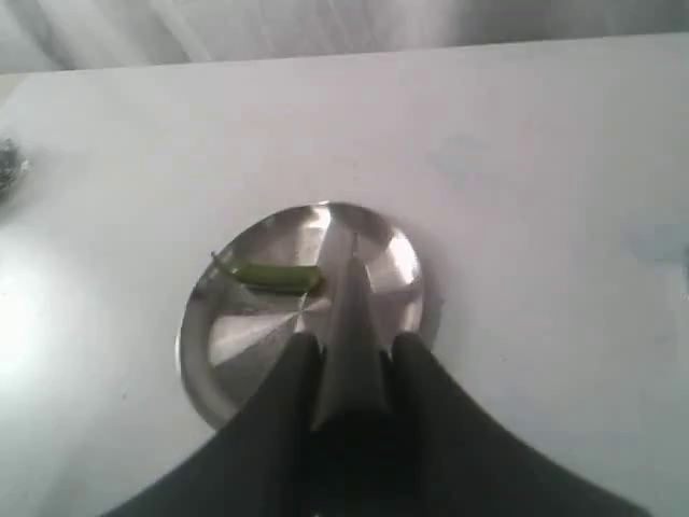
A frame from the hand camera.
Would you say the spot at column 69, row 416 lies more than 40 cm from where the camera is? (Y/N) Y.
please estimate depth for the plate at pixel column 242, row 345 51.9 cm.
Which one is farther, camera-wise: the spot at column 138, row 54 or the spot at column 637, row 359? The spot at column 138, row 54.
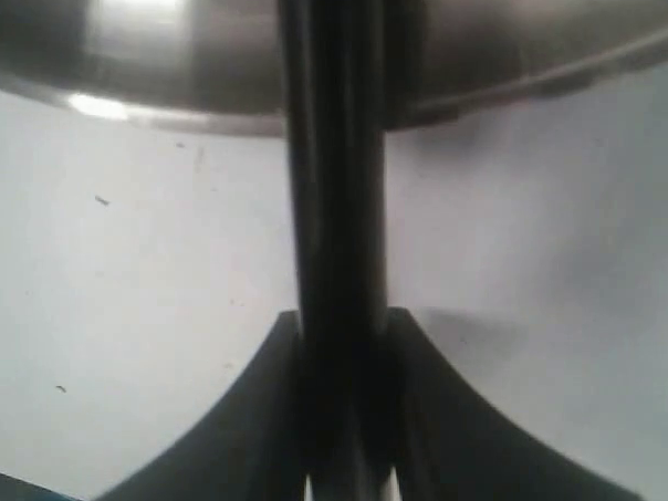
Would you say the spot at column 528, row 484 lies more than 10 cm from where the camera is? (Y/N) N.
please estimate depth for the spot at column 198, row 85 10.0 cm.
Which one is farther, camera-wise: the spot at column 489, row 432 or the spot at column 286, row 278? The spot at column 286, row 278.
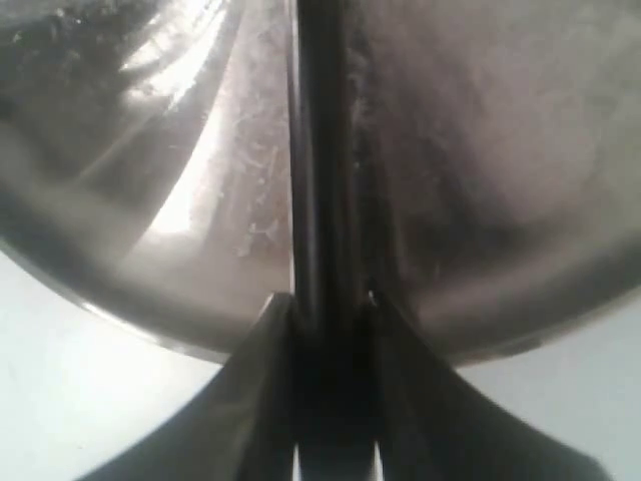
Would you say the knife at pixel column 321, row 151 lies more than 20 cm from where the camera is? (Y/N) N.
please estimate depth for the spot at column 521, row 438 6.2 cm.
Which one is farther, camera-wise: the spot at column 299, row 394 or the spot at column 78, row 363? The spot at column 78, row 363.
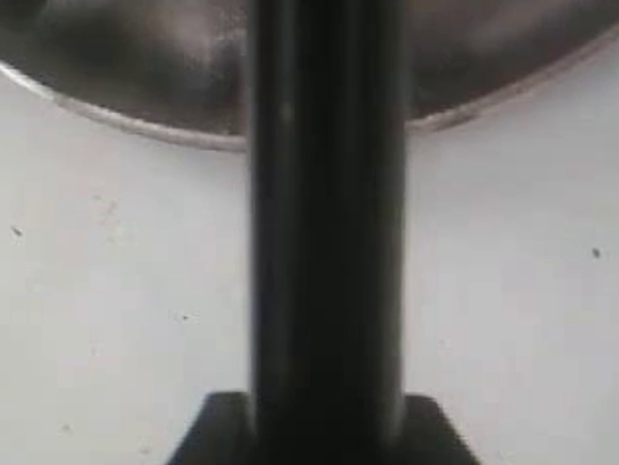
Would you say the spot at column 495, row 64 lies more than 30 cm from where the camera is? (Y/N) N.
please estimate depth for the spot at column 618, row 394 22.6 cm.
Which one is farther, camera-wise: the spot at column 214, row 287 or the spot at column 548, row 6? The spot at column 214, row 287.
